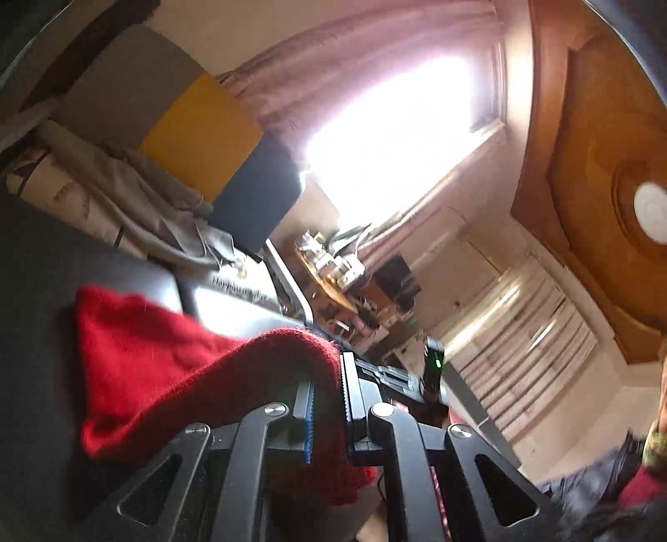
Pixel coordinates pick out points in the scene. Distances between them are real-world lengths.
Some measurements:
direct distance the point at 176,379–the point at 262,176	945 mm
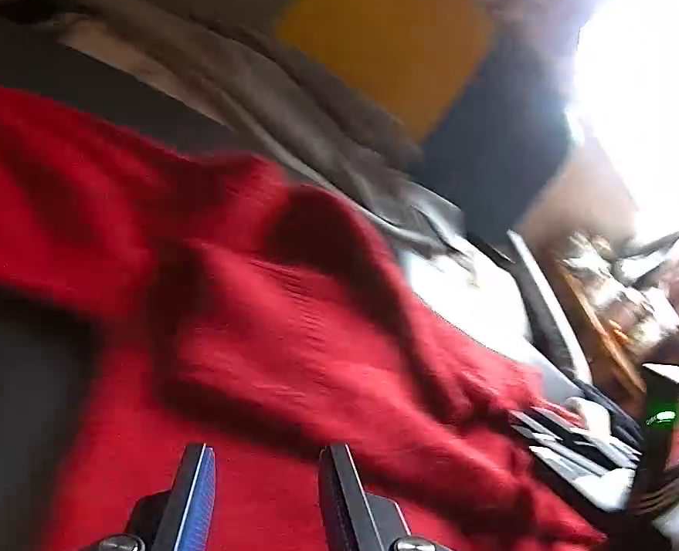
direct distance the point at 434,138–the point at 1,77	886 mm
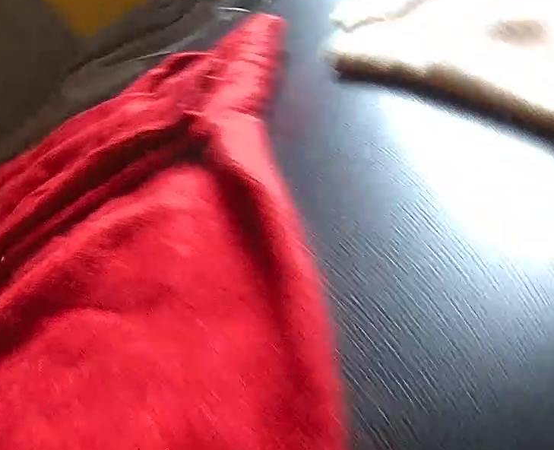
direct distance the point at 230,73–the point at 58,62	917 mm
